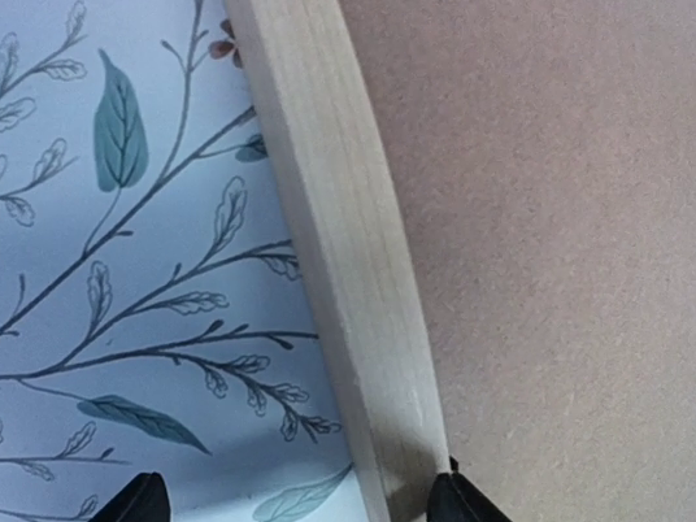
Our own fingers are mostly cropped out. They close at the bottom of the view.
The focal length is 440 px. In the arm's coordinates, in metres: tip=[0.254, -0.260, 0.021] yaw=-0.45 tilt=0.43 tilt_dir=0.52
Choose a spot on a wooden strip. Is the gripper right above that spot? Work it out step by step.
Wooden strip: at (286, 17)
Spot straight below the gripper: (282, 459)
Offset right in the picture ≈ -0.003 m
Offset up in the picture ≈ 0.105 m
Picture right, in the arm's axes = (cos(yaw), sin(yaw)) = (cos(-0.45), sin(-0.45)) = (0.900, -0.435)
Picture up, in the arm's axes = (-sin(yaw), cos(yaw)) = (0.435, 0.900)
Move = offset right × picture right + offset up × picture up = -0.003 × (0.900, -0.435) + 0.105 × (0.435, 0.900) = (0.043, 0.096) m
Goal = tip + move = (0.254, -0.260) + (0.043, 0.096) = (0.297, -0.164) m
Length of the move = √(0.043² + 0.096²) = 0.105 m
Lined up (within 0.02 m)? 0.105 ≥ 0.02, so no
